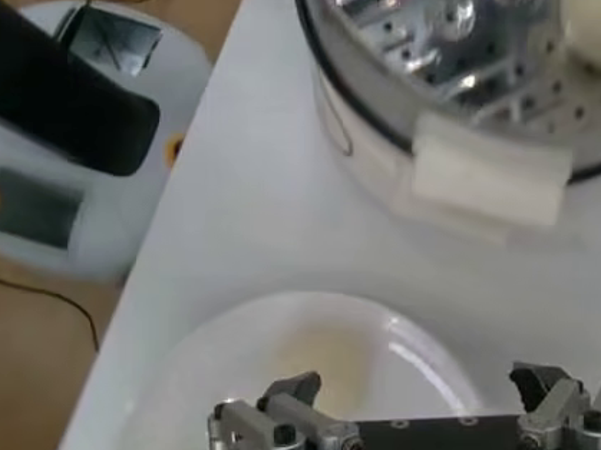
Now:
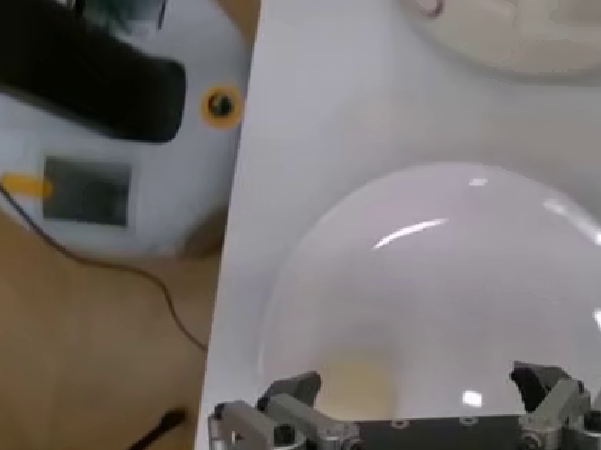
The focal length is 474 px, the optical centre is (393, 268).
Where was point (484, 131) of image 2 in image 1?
[384, 258]
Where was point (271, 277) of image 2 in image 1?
[149, 366]
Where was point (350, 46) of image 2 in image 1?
[274, 158]
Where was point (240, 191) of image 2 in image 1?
[137, 277]
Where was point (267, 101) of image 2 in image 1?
[184, 195]
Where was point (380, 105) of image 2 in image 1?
[291, 218]
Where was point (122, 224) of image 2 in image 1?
[63, 246]
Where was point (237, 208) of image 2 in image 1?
[130, 293]
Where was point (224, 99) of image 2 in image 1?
hidden
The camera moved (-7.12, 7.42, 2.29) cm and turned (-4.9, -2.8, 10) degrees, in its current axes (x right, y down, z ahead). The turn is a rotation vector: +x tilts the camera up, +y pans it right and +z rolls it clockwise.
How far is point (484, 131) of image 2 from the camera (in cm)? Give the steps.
Same point in image 1: (384, 258)
Lens distortion: small
Without the rotation = (384, 258) rotated by (4.9, 2.8, -10) degrees = (402, 217)
Shift in y = 217 - 131 = 86 px
Pixels from centre = 217 - 268 = -51 px
Depth = (focal length * move down - pixels from centre * move ahead) / shift = (474 * 7.42 - (-51) * 2.29) / 86 = (3517.08 - (-116.79)) / 86 = 3633.87 / 86 = 42.3 cm
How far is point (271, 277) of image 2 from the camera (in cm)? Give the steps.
Same point in image 1: (149, 366)
Lens distortion: small
Without the rotation = (149, 366) rotated by (4.9, 2.8, -10) degrees = (198, 360)
Shift in y = 360 - 277 = 83 px
Pixels from centre = 360 - 268 = 92 px
Depth = (focal length * move down - pixels from centre * move ahead) / shift = (474 * 7.42 - 92 * 2.29) / 83 = (3517.08 - 210.68) / 83 = 3306.4 / 83 = 39.8 cm
